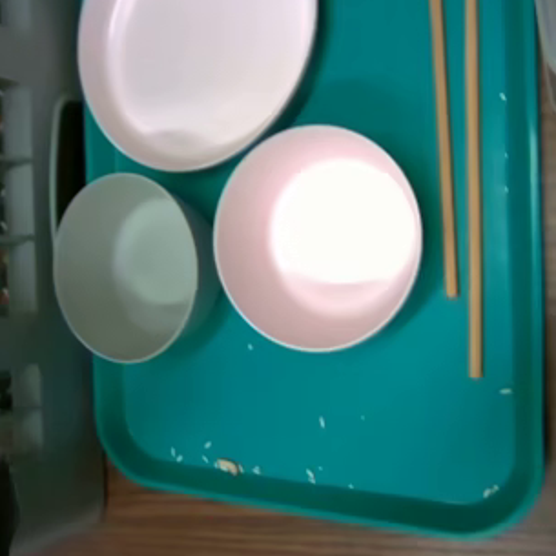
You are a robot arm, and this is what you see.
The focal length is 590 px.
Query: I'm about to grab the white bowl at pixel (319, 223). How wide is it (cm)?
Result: Close to 11.5 centimeters.
